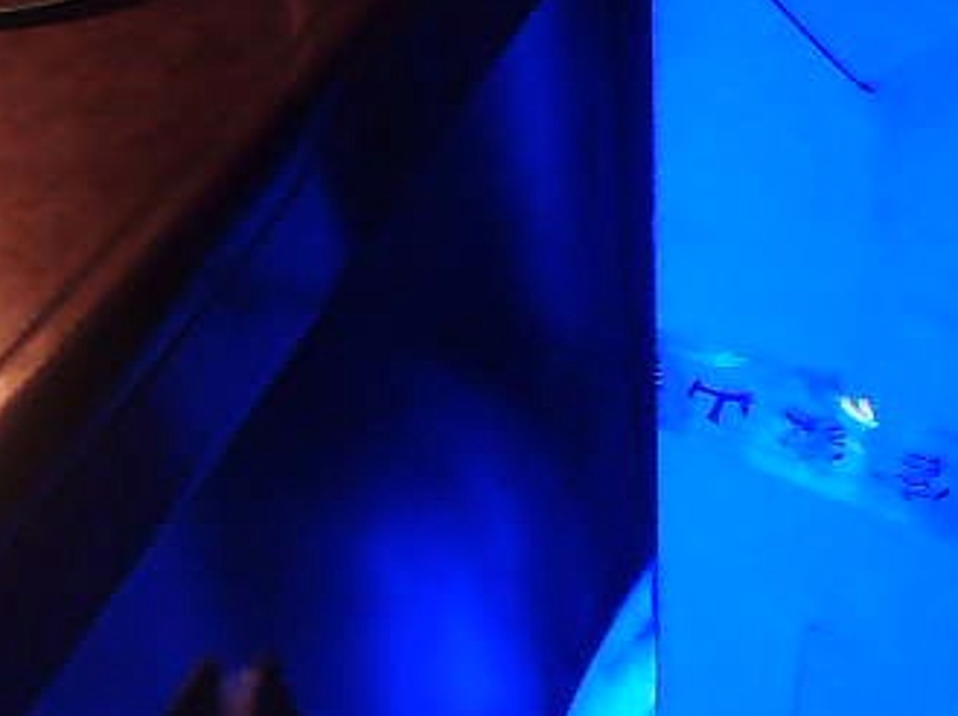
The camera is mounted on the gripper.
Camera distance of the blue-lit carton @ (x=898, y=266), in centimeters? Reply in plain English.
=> Close to 36.2 cm.
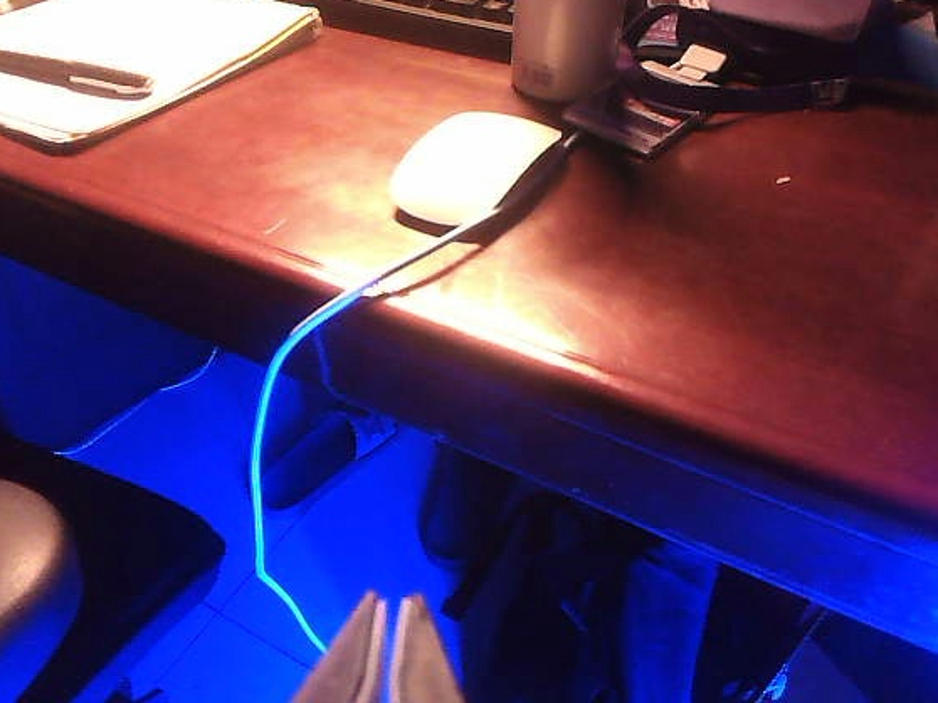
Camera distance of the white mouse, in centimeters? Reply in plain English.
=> Close to 37.7 cm.
